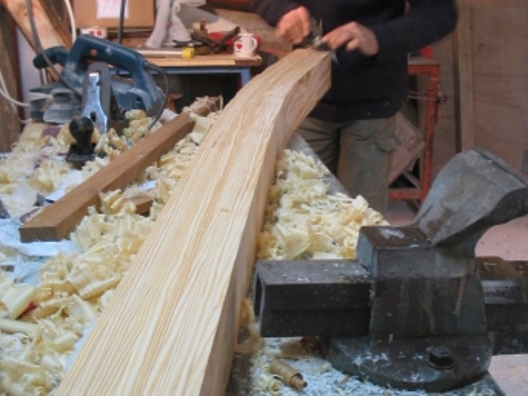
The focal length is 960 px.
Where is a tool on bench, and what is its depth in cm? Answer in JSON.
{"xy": [99, 87], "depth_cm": 226.5}
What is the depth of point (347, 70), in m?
2.408
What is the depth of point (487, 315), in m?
1.460
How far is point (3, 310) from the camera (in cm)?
156.0
